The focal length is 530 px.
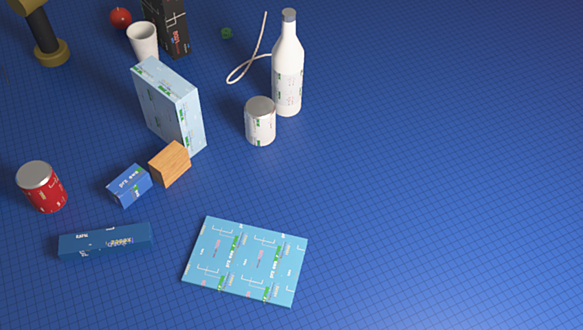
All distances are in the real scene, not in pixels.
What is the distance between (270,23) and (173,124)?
54.7cm

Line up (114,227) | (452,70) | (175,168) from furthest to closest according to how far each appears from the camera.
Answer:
(452,70), (175,168), (114,227)

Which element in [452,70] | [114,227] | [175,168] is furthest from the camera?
[452,70]

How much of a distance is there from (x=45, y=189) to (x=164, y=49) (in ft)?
1.819

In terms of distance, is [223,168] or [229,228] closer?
[229,228]

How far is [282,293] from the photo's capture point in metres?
1.073

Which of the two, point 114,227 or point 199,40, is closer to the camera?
point 114,227

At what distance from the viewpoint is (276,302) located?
1.061 m

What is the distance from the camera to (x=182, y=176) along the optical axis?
1251 mm

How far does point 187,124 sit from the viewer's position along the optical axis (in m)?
1.192

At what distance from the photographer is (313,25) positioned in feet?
5.185

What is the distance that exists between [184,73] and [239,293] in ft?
2.177

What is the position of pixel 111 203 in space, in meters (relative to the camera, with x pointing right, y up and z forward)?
(-0.410, -0.087, 1.203)

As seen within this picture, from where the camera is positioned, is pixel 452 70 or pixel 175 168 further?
pixel 452 70

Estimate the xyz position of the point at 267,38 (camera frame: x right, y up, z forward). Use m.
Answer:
(-0.069, 0.370, 1.541)

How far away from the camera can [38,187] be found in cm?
109.9

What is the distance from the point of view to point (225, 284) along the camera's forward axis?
3.547 ft

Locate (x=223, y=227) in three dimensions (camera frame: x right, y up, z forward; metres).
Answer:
(-0.148, -0.138, 1.157)

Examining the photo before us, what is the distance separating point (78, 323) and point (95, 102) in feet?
1.941

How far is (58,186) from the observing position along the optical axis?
1.156m

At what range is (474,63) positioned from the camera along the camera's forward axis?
4.929ft

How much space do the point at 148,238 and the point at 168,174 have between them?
162 millimetres

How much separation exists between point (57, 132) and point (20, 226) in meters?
0.267
